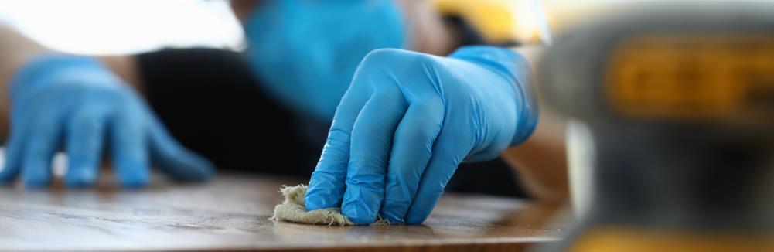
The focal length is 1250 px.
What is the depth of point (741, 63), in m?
0.44
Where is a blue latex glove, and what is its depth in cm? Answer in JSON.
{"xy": [420, 130], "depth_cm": 75.2}
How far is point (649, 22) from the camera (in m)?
0.45
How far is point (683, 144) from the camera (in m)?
0.46
